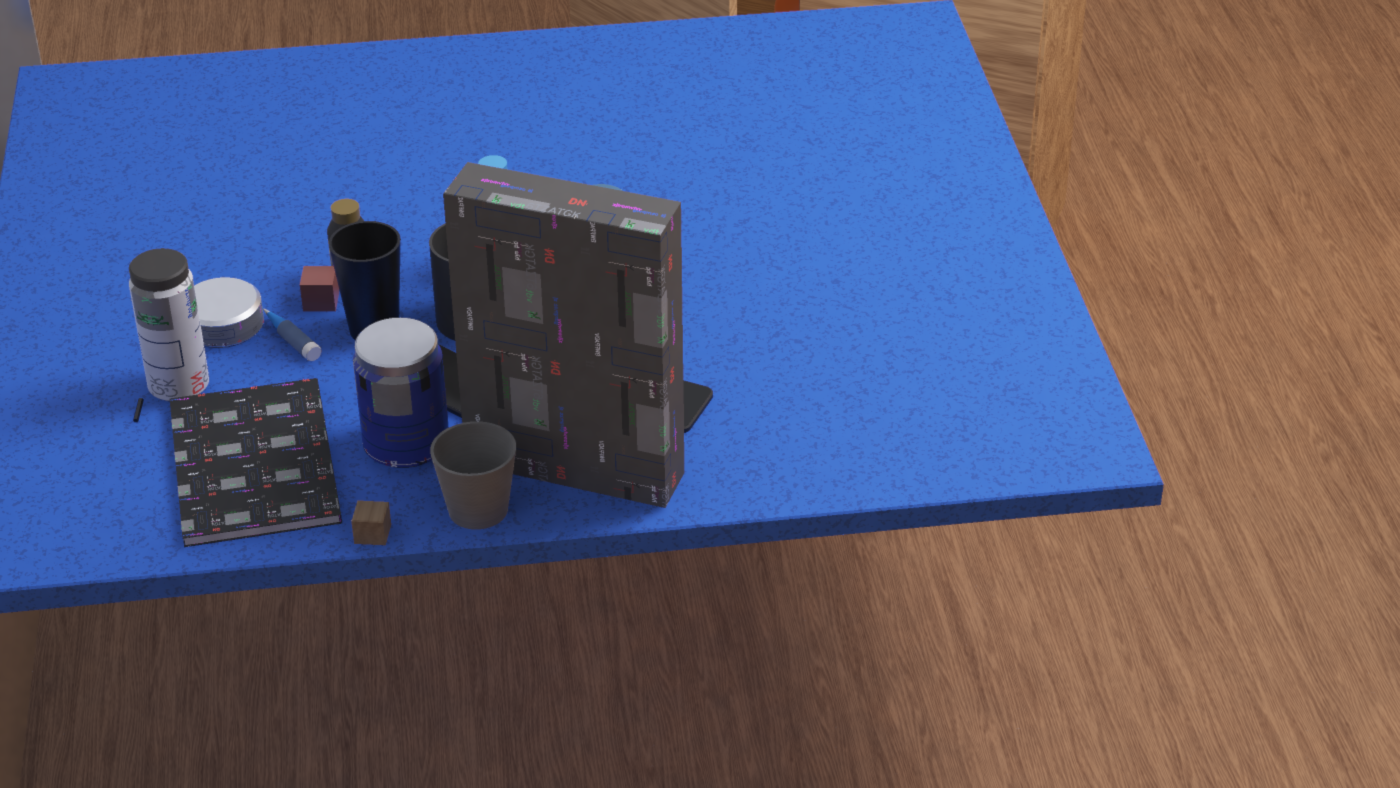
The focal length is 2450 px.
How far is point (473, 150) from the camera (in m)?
2.84
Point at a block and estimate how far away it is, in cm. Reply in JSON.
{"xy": [319, 289], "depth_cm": 257.3}
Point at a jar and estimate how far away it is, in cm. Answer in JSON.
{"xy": [168, 324], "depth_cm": 240.4}
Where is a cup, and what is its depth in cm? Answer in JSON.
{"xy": [367, 272], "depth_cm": 247.6}
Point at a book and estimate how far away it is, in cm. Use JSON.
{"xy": [253, 462], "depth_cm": 237.6}
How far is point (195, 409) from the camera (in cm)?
244.1
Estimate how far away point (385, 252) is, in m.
2.54
